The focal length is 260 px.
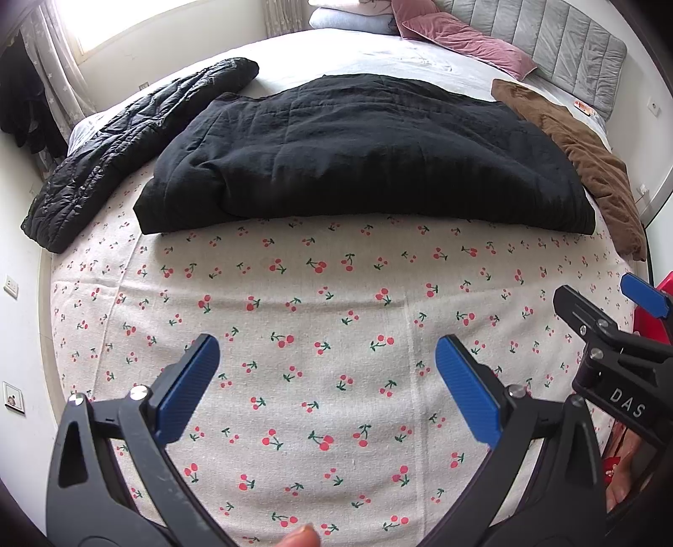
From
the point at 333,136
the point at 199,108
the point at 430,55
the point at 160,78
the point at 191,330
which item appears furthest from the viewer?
the point at 160,78

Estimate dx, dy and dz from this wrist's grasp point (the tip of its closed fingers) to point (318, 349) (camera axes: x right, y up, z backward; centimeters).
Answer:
(-0.6, -3.2, -6.4)

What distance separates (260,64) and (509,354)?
0.961m

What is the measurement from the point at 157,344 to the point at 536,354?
35.8 cm

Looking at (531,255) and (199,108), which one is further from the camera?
(199,108)

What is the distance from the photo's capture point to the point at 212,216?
0.238 meters

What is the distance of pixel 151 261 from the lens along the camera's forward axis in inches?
9.51

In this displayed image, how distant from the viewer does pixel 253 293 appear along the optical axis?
223 mm

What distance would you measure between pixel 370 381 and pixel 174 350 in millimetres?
168

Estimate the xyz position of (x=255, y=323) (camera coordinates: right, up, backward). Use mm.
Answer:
(-59, -49, -207)

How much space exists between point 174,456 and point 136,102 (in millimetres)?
715

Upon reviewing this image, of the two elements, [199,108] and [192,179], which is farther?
[199,108]

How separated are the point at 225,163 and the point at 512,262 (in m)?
0.318

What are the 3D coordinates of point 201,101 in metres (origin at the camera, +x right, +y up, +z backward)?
(-0.252, 0.328, -0.399)

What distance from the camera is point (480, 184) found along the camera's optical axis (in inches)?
8.64

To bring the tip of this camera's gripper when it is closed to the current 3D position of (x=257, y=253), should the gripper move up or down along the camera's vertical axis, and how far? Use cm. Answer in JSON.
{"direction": "up", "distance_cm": 4.6}

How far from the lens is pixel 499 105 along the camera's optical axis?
0.372 metres

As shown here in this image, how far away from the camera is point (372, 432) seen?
0.505 feet

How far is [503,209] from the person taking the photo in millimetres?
231

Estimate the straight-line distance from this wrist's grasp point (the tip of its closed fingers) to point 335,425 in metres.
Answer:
0.085

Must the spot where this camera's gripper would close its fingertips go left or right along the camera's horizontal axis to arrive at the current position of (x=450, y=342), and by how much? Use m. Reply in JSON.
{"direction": "right", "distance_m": 0.055}

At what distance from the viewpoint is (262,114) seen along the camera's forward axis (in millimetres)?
305

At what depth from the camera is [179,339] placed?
19.7 centimetres

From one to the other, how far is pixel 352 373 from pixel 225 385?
10.1 cm

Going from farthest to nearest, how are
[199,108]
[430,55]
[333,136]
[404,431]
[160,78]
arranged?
[160,78]
[430,55]
[199,108]
[333,136]
[404,431]

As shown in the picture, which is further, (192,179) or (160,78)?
(160,78)

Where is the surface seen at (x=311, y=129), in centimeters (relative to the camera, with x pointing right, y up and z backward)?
(-1.8, 15.5, -26.7)
